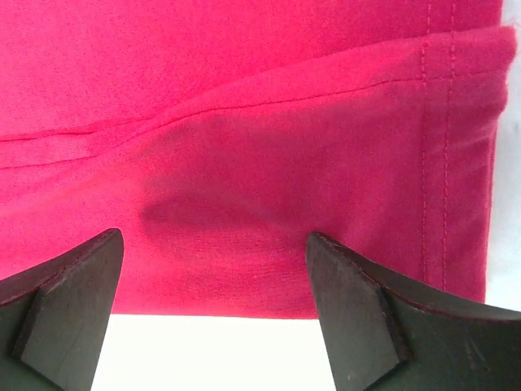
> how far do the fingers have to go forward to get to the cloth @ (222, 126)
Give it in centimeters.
About 2.0 centimeters.
